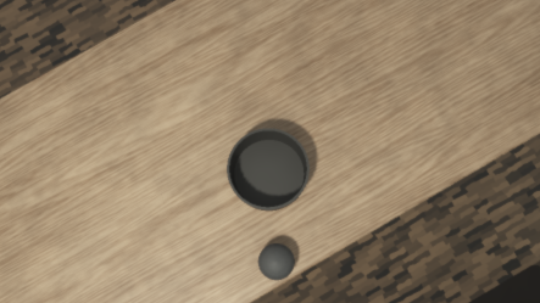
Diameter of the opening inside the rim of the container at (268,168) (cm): 11.8
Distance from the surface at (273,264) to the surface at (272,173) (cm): 15.5
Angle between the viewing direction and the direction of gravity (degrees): 11
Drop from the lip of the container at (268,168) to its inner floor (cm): 5.5
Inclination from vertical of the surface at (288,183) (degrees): 90
